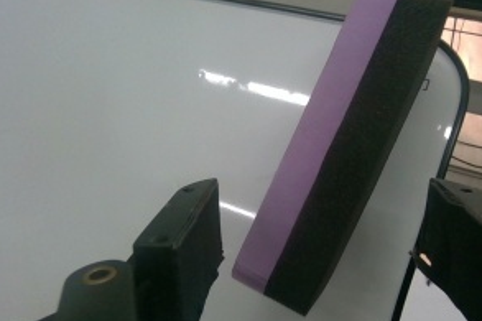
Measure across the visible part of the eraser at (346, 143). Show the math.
Actual size ≈ 3.1 cm
Edge pixels: (300, 122), (383, 160)
Size in pixels = √((383 − 300)² + (160 − 122)²) = 91 px
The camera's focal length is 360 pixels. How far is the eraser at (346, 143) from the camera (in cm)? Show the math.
Distance from the camera = focal length × actual size ÷ size in pixels = 360 × 3.1 ÷ 91 = 12.3 cm
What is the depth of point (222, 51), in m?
0.18
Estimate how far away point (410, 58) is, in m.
0.11
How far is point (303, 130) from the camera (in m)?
0.12
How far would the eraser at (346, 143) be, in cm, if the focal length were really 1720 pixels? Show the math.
Distance from the camera = focal length × actual size ÷ size in pixels = 1720 × 3.1 ÷ 91 = 58.6 cm
